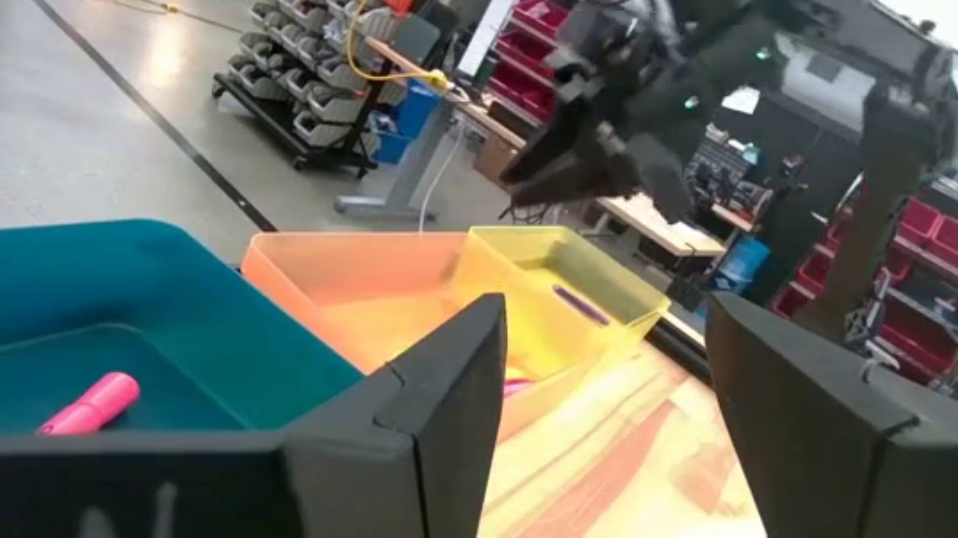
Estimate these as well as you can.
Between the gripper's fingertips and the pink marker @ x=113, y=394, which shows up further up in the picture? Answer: The gripper's fingertips
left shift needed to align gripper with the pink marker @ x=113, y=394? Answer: Yep
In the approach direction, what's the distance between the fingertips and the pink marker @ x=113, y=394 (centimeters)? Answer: 12.5 centimetres
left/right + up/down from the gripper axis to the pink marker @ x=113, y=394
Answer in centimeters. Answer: 21.9 centimetres to the left / 11.1 centimetres down
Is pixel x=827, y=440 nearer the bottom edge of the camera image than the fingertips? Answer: Yep
